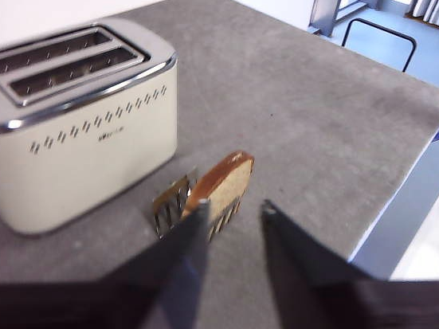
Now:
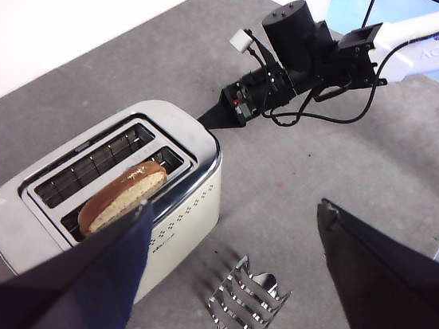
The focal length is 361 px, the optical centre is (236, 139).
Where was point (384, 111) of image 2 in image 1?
[345, 87]
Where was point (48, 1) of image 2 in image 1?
out of view
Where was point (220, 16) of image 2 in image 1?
[196, 12]
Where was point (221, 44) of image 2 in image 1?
[196, 31]
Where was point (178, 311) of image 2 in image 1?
[124, 228]
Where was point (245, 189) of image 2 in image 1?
[206, 136]
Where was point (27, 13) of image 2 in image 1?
out of view
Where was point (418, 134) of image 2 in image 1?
[377, 105]
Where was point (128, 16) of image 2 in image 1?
[108, 1]
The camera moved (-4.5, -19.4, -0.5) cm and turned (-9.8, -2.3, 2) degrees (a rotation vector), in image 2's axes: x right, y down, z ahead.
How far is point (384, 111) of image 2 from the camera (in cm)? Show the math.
Match in image 1: (345, 87)
Lens distortion: small
Corrected for the turn = (345, 87) rotated by (9.8, 2.3, -2) degrees = (363, 16)
Parallax in y = 16 - 111 = -95 px
Pixels from centre = 16 - 139 = -123 px
Depth = (focal length * move down - pixels from centre * move ahead) / parallax = (361 * (-19.4) - (-123) * (-0.5)) / (-95) = (-7003.4 - 61.5) / (-95) = -7064.9 / (-95) = 74.4 cm
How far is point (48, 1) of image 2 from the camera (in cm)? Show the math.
Match in image 1: out of view, so can't triangulate
Estimated depth: about 67.7 cm
